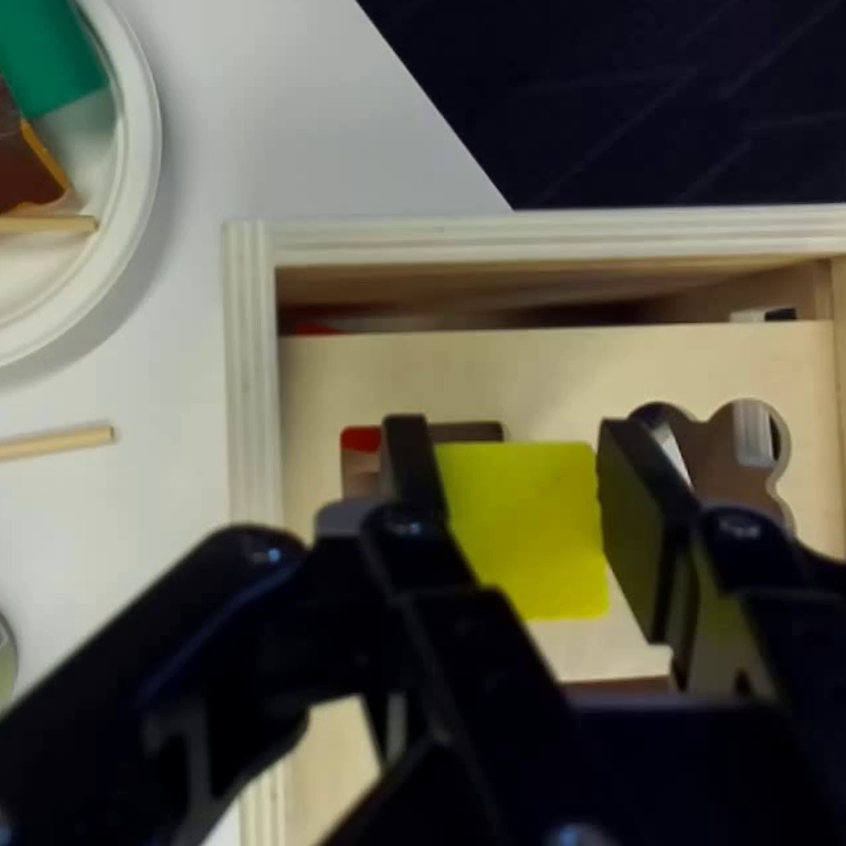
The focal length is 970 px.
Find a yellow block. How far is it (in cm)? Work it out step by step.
Location: (526, 535)
Opposite edges: (514, 443), (536, 622)
Apparent size = sqrt((536 - 514)**2 + (622 - 443)**2) = 180 px
True size ~ 3.2 cm
Distance = focal length * true size / apparent size = 970 * 3.2 / 180 = 17.2 cm
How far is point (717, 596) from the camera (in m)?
0.110
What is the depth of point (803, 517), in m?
0.204
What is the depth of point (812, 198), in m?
1.224
